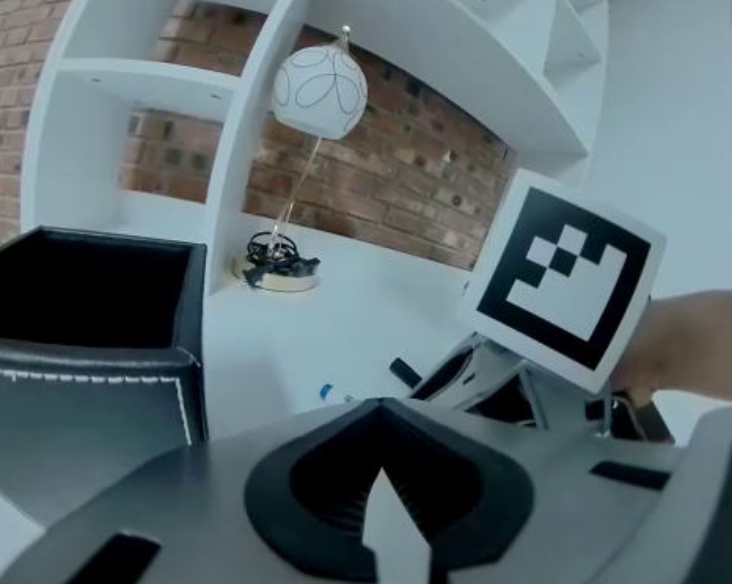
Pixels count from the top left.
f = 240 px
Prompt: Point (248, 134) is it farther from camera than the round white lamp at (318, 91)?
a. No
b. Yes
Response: b

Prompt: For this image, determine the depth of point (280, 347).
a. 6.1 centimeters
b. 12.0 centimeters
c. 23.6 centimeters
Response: c

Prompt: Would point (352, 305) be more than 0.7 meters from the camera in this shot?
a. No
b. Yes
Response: a

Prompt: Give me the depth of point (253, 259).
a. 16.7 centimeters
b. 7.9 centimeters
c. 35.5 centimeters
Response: c

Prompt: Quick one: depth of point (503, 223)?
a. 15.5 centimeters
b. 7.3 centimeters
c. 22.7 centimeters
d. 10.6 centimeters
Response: b

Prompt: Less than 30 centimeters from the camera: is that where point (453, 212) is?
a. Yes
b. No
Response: b

